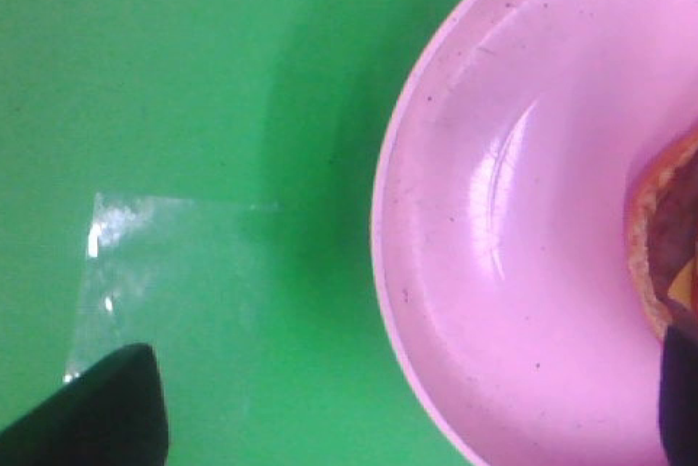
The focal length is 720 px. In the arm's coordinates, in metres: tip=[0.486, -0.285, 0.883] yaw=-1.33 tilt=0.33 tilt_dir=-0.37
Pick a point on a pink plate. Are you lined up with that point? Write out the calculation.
Pink plate: at (517, 237)
Spot straight below the gripper: (321, 255)
Gap right in the picture ~ 0.065 m
Gap up in the picture ~ 0.006 m
Picture right, in the arm's axes = (cos(yaw), sin(yaw)) = (cos(-1.33), sin(-1.33)) = (0.238, -0.971)
Picture up, in the arm's axes = (-sin(yaw), cos(yaw)) = (0.971, 0.238)
Move = gap right * picture right + gap up * picture up = 0.065 * (0.238, -0.971) + 0.006 * (0.971, 0.238) = (0.021, -0.062) m
Target = tip + move = (0.486, -0.285) + (0.021, -0.062) = (0.507, -0.347) m
Length of the move = sqrt(0.021**2 + (-0.062)**2) = 0.065 m
Lined up (within 0.02 m)? 0.065 >= 0.02, so no
